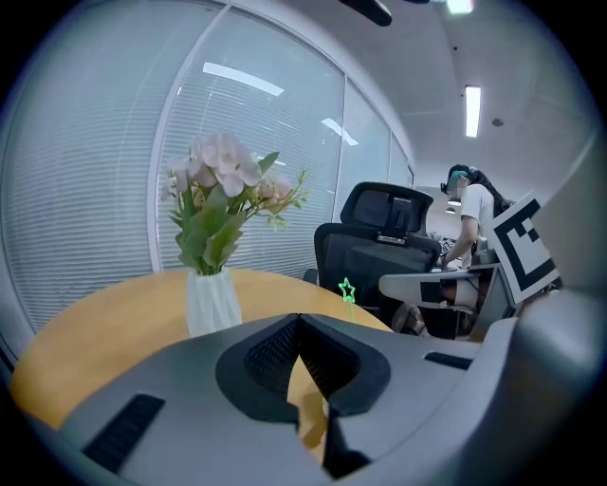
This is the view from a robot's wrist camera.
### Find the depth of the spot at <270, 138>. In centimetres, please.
65.8 cm

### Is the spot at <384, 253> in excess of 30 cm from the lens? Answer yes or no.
Yes

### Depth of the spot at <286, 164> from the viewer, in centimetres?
75.9 cm

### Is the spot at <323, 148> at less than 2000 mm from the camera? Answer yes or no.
Yes

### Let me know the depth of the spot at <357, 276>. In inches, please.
22.3 in

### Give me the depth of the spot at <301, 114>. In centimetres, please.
71.7 cm

